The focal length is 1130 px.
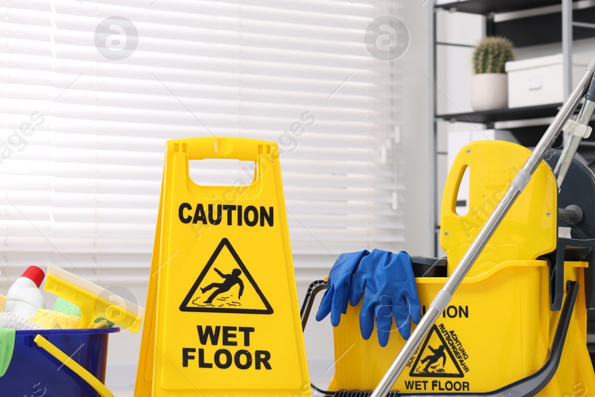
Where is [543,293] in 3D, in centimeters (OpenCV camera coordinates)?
(44, 17, 207)

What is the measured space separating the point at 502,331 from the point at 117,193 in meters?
1.95

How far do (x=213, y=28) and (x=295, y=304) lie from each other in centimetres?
208

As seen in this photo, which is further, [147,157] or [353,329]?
[147,157]

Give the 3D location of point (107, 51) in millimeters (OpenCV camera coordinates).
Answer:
(-630, -487, 3736)

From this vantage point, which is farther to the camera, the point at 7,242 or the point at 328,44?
the point at 328,44

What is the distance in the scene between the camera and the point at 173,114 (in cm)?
386

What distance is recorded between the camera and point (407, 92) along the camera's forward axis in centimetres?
445

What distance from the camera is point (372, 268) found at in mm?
2128

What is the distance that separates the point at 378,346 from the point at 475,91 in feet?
6.26

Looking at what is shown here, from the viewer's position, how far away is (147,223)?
150 inches

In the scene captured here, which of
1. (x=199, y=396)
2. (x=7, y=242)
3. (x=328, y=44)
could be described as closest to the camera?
(x=199, y=396)

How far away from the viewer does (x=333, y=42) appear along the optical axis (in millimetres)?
4279

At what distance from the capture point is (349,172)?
14.0ft

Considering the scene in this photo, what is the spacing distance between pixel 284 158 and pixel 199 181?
40cm

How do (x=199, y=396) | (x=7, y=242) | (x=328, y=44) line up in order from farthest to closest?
(x=328, y=44) → (x=7, y=242) → (x=199, y=396)

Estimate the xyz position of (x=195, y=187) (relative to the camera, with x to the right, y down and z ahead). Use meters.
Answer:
(-0.19, -0.02, 2.06)

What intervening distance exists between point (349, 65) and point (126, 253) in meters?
1.18

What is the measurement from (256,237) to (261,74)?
2.10 meters

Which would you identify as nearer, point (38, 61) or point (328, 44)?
point (38, 61)

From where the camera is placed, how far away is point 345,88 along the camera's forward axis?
14.0 ft

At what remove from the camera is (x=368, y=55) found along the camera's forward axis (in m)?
4.37

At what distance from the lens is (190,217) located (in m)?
2.04
